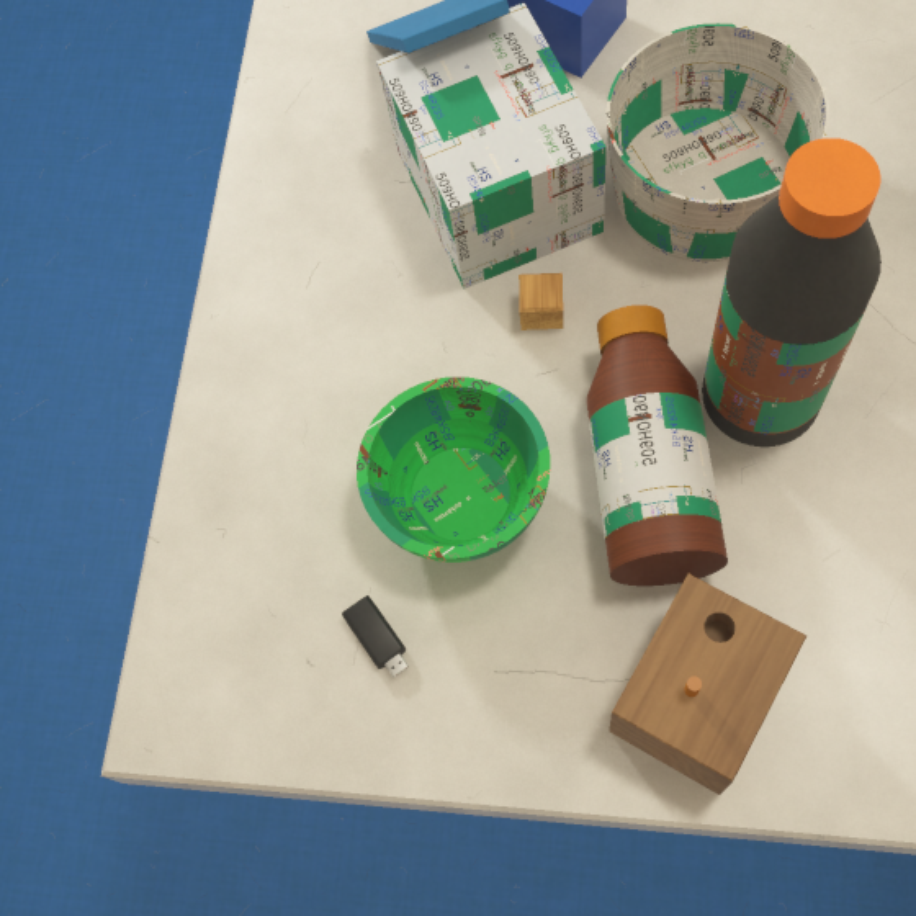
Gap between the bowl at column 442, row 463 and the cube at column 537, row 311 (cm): 4.9 centimetres
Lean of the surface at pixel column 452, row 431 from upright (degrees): 31 deg
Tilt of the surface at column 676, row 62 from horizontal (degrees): 85 deg
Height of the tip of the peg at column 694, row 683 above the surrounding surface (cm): 1.2 centimetres
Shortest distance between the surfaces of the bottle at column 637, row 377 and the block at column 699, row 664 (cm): 0.8 centimetres
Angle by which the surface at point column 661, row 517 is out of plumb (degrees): 85 deg
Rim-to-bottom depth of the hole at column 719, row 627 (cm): 1.5 centimetres
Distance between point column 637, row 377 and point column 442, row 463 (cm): 9.7 centimetres
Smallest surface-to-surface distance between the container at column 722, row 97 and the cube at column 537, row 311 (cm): 4.4 centimetres
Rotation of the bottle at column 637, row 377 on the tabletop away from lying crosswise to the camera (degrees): 85 deg
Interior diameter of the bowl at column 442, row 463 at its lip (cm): 7.2 centimetres
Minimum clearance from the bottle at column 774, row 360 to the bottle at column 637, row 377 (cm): 0.6 centimetres
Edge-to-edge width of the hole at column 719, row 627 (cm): 1.2 centimetres
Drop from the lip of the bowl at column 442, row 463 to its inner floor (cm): 3.5 centimetres
